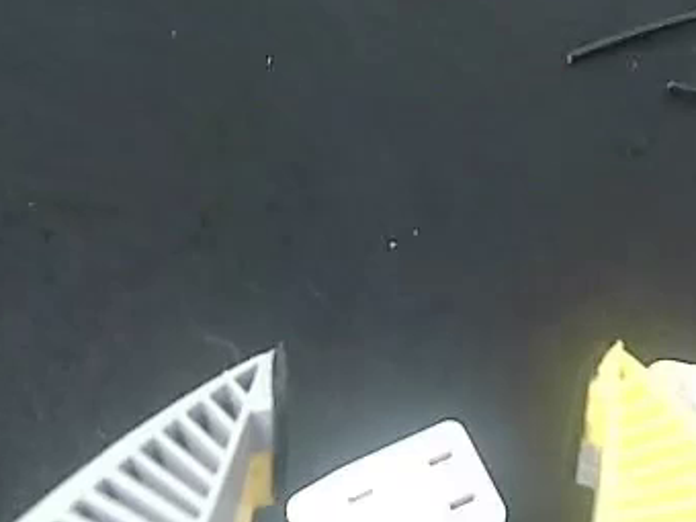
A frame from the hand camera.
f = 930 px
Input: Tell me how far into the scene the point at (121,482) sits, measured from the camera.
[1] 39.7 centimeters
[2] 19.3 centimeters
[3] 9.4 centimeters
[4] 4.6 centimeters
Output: 3
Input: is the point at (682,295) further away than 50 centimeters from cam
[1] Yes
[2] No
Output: 2
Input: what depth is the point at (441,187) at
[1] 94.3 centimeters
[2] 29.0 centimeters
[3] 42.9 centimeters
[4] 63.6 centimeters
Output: 2
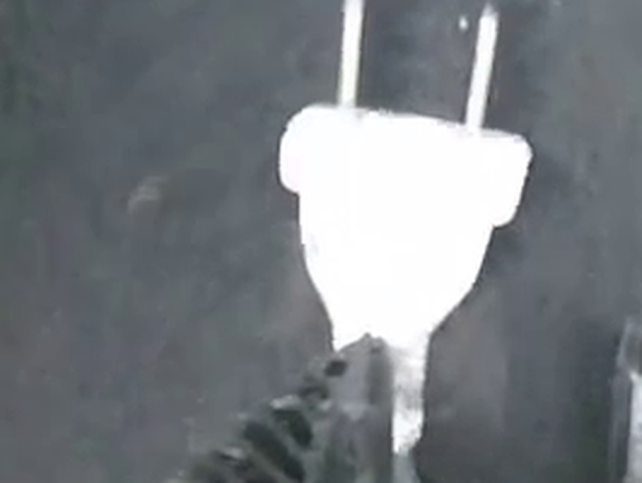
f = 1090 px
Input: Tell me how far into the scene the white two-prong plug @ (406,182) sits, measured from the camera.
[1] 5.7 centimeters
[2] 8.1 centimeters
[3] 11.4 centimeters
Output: 3
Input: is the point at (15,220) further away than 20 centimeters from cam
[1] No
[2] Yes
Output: 1
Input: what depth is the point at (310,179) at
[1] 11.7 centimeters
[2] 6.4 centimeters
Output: 1
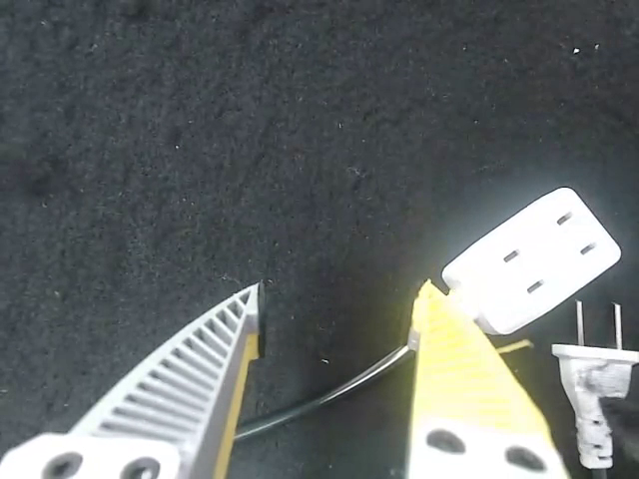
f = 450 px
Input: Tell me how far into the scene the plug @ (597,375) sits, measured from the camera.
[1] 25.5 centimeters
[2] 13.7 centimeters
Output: 2
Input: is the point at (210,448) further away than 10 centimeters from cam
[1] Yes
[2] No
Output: 2
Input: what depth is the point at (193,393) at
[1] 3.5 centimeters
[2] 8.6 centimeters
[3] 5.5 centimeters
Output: 2
